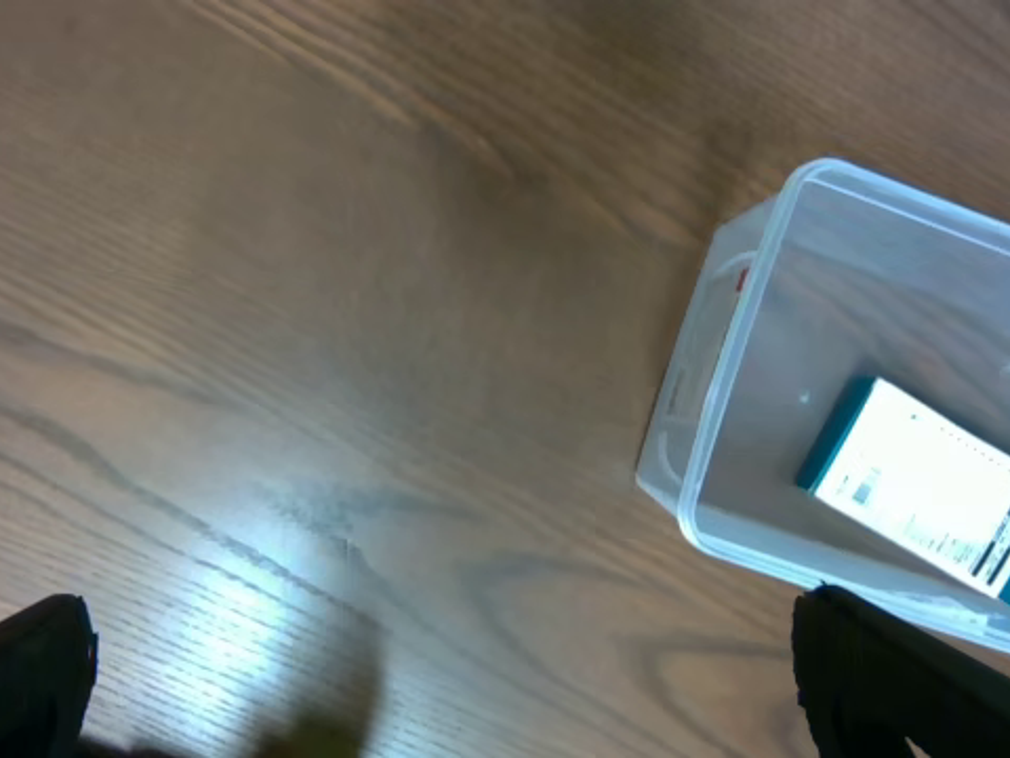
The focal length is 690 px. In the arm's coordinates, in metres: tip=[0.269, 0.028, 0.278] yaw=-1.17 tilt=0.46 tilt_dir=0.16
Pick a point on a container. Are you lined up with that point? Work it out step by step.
Container: pixel (865, 281)
Where the gripper would land: (402, 438)
Gap right in the image ≈ 0.275 m
Gap up in the image ≈ 0.093 m
Image right, in the arm's axes = (cos(yaw), sin(yaw)) = (cos(-1.17), sin(-1.17)) = (0.390, -0.921)
Image up, in the arm's axes = (-sin(yaw), cos(yaw)) = (0.921, 0.390)
Move = gap right × image right + gap up × image up = 0.275 × (0.390, -0.921) + 0.093 × (0.921, 0.390) = (0.193, -0.217) m
Goal = tip + move = (0.269, 0.028) + (0.193, -0.217) = (0.462, -0.189) m
Length of the move = √(0.193² + (-0.217)²) = 0.290 m
Lined up (within 0.02 m)? 0.290 ≥ 0.02, so no
